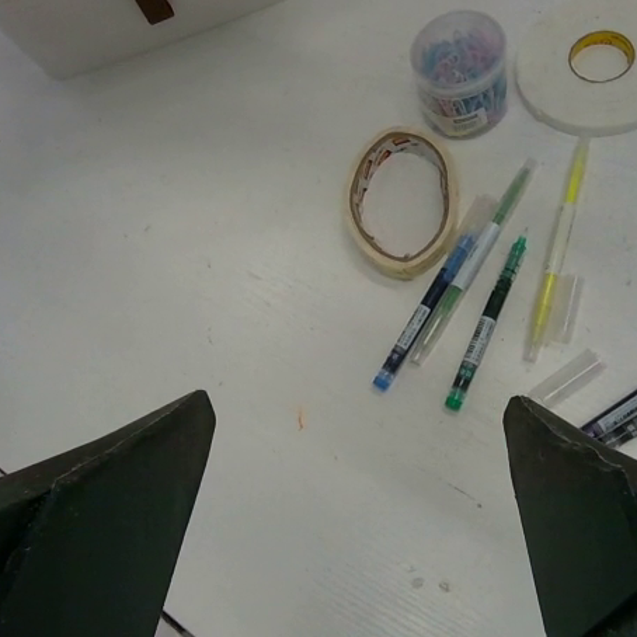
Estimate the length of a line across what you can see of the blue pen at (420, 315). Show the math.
Real size ≈ 14.2 cm
Opposite edges: (378, 389), (488, 198)
Size in pixels = √((488 − 378)² + (389 − 198)²) = 220 px
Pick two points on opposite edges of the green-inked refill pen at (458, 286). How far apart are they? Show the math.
Real size ≈ 15.4 cm
Opposite edges: (414, 362), (532, 161)
Size in pixels = √((532 − 414)² + (362 − 161)²) = 233 px
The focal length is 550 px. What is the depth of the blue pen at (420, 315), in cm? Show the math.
Depth = focal length × real size ÷ size in pixels = 550 × 14.2 ÷ 220 = 35.5 cm
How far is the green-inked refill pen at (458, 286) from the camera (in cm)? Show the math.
Depth = focal length × real size ÷ size in pixels = 550 × 15.4 ÷ 233 = 36.4 cm
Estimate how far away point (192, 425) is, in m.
0.135
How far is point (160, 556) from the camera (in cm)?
11.5
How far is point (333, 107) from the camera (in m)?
0.411
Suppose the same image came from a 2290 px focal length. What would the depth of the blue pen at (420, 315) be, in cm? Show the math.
Depth = focal length × real size ÷ size in pixels = 2290 × 14.2 ÷ 220 = 147.8 cm
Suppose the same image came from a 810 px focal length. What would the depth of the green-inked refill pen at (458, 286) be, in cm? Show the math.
Depth = focal length × real size ÷ size in pixels = 810 × 15.4 ÷ 233 = 53.5 cm
